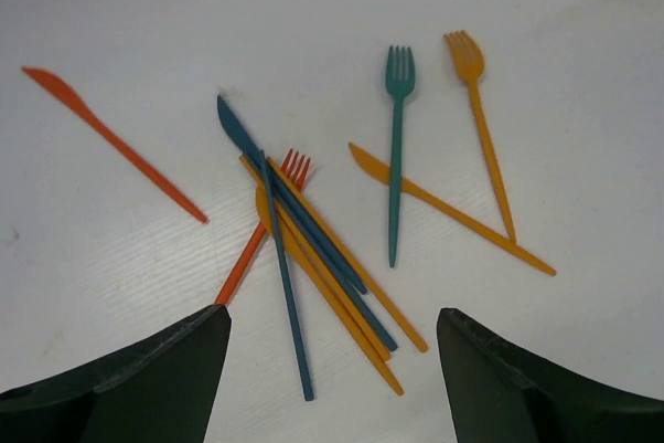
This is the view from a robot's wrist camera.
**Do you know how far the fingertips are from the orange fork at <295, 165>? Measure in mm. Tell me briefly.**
Right now, the orange fork at <295, 165> is 209 mm from the gripper tips.

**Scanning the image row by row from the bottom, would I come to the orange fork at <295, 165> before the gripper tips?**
No.

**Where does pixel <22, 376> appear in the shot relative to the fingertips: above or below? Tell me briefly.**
Pixel <22, 376> appears below the fingertips in the shot.

